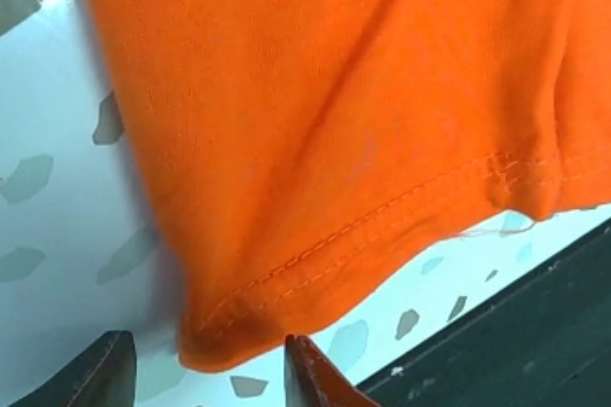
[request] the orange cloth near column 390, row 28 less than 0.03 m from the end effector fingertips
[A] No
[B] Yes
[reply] [A] No
